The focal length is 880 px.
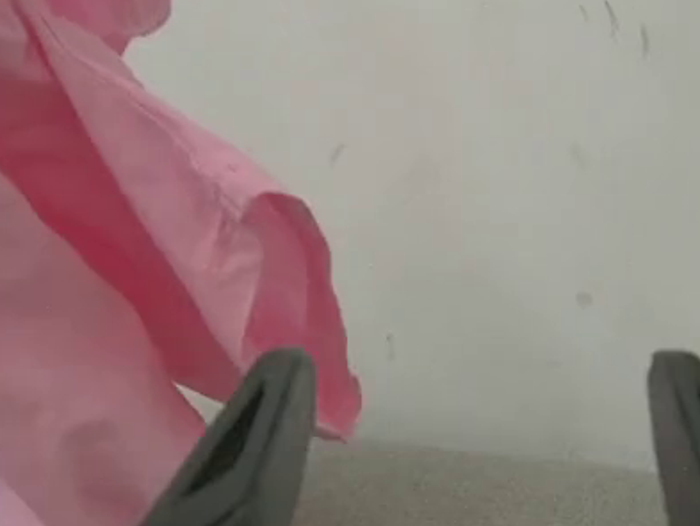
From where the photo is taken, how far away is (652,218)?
0.463 m

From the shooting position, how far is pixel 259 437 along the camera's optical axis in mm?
92

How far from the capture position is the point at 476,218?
50.2cm

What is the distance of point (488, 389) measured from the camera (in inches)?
21.36

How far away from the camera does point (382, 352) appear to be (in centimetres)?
56.1

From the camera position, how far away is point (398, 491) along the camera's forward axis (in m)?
0.398

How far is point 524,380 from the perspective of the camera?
53.1 cm

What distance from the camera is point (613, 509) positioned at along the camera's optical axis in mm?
369

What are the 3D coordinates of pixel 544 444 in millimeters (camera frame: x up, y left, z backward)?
(-115, -121, -541)

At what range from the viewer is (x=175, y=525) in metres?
0.083

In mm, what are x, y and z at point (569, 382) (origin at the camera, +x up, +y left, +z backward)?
(-73, -132, -520)

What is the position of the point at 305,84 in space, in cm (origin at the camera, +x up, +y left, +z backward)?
(10.1, 2.5, -51.2)
